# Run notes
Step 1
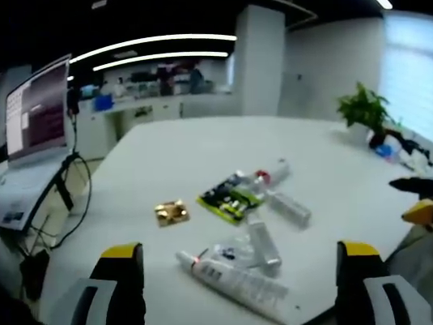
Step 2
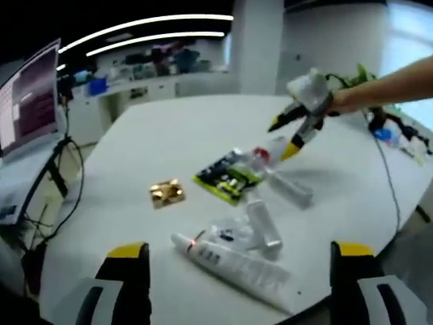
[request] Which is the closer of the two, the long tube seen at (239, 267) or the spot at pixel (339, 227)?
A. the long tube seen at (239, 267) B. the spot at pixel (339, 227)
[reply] A
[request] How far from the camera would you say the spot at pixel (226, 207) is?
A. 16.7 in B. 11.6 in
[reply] B
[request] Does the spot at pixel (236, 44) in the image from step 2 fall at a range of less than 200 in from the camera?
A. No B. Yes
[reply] B
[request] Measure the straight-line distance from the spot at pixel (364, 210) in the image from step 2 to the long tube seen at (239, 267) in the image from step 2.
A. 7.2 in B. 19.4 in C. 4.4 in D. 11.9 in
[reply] D
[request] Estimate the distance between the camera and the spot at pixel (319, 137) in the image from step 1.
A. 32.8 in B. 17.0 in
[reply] A
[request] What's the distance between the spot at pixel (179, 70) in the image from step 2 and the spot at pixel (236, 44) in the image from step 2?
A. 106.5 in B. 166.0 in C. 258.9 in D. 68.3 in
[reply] D
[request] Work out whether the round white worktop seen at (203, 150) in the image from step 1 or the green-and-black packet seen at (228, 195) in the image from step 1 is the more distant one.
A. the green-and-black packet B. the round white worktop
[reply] B
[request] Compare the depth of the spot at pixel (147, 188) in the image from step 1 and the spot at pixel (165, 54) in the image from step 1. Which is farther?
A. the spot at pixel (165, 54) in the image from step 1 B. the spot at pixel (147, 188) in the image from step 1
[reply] A
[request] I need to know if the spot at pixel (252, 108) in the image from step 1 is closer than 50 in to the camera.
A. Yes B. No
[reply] B
